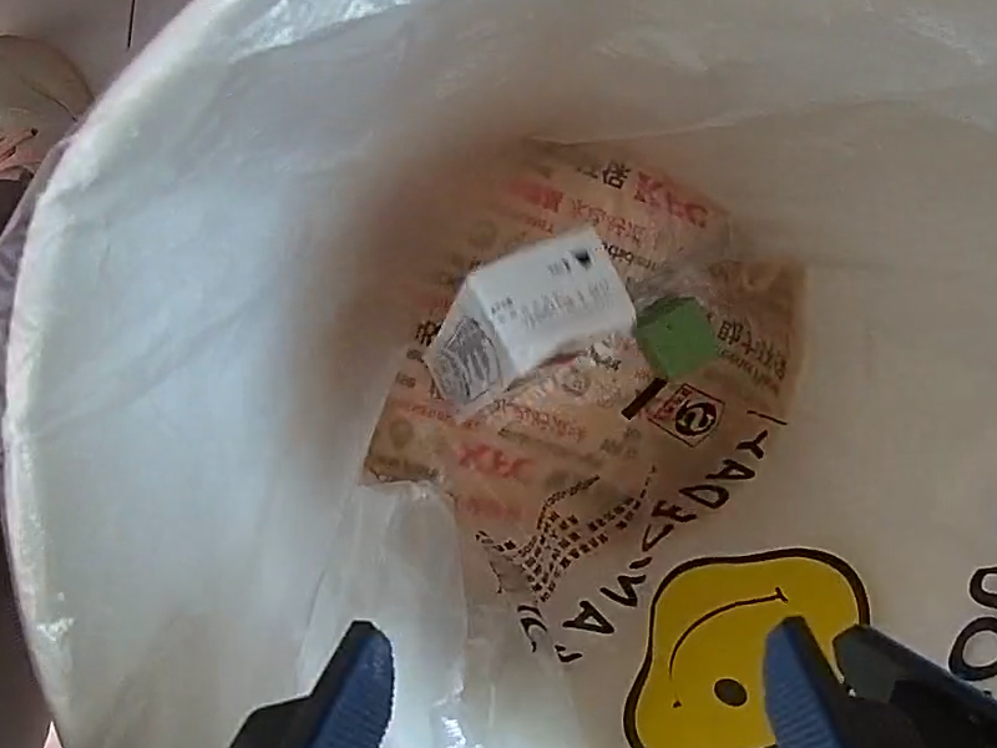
Suppose a robot must pull the white waste bin at (177, 143), not push it, so it lines up with the image centre. Which side of the white waste bin at (177, 143) should the gripper hold, right or left? -> Right
Which half of the picture would contain the part of the white waste bin at (177, 143), left or right, after a flip that keeps the left and right edges where they are? -> Left
